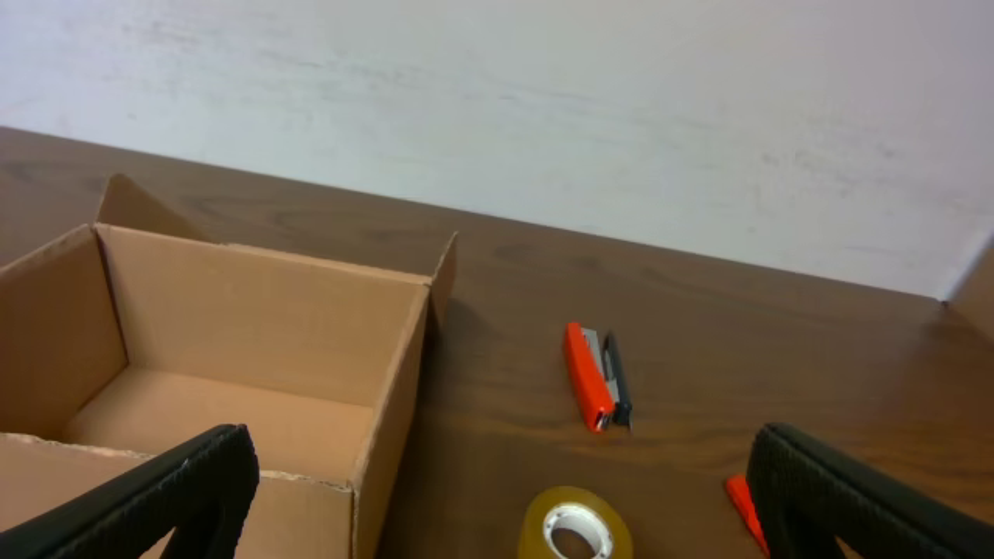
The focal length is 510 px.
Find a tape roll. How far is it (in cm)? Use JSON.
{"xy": [567, 506], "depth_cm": 26.9}
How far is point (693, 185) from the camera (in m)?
0.590
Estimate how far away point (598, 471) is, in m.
0.313
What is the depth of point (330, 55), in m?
0.542
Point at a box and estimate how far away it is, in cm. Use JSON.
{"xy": [177, 334], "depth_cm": 30.9}
